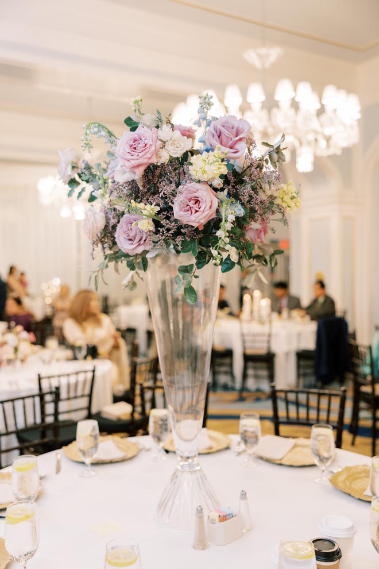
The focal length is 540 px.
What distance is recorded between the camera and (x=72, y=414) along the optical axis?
13.4ft

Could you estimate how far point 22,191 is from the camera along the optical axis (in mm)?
12516

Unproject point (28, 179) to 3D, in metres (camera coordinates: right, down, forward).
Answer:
(-3.67, -2.39, 12.34)

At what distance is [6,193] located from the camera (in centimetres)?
1241

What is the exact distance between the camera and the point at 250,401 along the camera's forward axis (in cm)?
650

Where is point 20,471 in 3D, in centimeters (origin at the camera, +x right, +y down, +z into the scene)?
(-53, 59, 170)

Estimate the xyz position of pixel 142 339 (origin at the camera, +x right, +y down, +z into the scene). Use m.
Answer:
(-0.80, 0.94, 9.27)

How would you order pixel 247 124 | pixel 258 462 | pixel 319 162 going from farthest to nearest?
pixel 319 162
pixel 258 462
pixel 247 124

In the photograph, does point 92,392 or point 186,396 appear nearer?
point 186,396

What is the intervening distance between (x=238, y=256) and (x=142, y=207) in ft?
1.12

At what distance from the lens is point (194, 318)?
171 centimetres

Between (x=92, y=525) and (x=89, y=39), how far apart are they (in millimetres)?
5054

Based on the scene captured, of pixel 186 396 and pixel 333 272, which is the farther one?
pixel 333 272

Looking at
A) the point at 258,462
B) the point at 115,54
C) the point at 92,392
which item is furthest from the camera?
the point at 115,54

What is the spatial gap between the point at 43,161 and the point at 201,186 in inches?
355

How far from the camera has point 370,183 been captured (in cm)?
840

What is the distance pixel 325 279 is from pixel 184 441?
7.18m

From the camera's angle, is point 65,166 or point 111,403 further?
point 111,403

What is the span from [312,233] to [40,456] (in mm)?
7308

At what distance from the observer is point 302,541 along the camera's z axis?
124cm

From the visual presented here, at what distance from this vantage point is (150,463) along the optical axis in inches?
86.2

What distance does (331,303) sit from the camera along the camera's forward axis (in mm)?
7223

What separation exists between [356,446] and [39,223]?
389 inches
